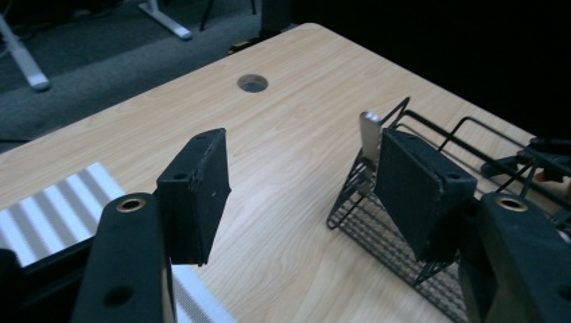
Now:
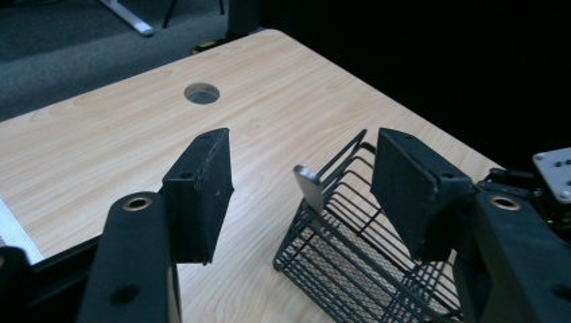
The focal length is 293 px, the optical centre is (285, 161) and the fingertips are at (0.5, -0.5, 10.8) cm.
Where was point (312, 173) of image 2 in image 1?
[375, 117]
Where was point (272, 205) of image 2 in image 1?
[322, 176]
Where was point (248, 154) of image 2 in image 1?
[298, 133]
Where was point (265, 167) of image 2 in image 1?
[314, 144]
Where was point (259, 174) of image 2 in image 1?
[308, 150]
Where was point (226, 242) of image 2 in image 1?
[285, 206]
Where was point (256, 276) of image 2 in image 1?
[312, 233]
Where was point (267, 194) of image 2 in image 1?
[317, 167]
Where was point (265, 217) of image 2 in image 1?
[317, 185]
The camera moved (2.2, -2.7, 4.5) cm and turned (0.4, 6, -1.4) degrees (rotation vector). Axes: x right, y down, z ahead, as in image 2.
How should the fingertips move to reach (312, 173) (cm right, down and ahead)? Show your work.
Match in image 1: (375, 117)
Lens distortion: small
Corrected for the turn = (375, 117) rotated by (-0.4, -6, 1.4) degrees = (343, 122)
Shift in y = 122 - 173 = -51 px
Pixels from centre = 122 - 161 = -39 px
Depth = (focal length * move down - pixels from centre * move ahead) / shift = (293 * (-2.7) - (-39) * 4.5) / (-51) = (-791.1 - (-175.5)) / (-51) = -615.6 / (-51) = 12.1 cm
Right of the camera = (x - centre x) * depth / focal length = (312 - 285) * 12.1 / 293 = 1.1 cm
Down from the camera = (y - centre y) * depth / focal length = (173 - 161) * 12.1 / 293 = 0.5 cm
From the fingertips = (right, down, depth) - fingertips = (1.1, 0.5, 12.1) - (0.5, -0.5, 10.8) = (0.6, 1.0, 1.3) cm
Between the fingers? maybe
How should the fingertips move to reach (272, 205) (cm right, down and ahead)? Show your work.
Match in image 1: (322, 176)
Lens distortion: small
Corrected for the turn = (322, 176) rotated by (-0.4, -6, 1.4) degrees = (291, 178)
Shift in y = 178 - 205 = -27 px
Pixels from centre = 178 - 161 = 17 px
Depth = (focal length * move down - pixels from centre * move ahead) / shift = (293 * (-2.7) - 17 * 4.5) / (-27) = (-791.1 - 76.5) / (-27) = -867.6 / (-27) = 32.1 cm
Right of the camera = (x - centre x) * depth / focal length = (272 - 285) * 32.1 / 293 = -1.4 cm
Down from the camera = (y - centre y) * depth / focal length = (205 - 161) * 32.1 / 293 = 4.8 cm
From the fingertips = (right, down, depth) - fingertips = (-1.4, 4.8, 32.1) - (0.5, -0.5, 10.8) = (-1.9, 5.3, 21.3) cm
Between the fingers? no
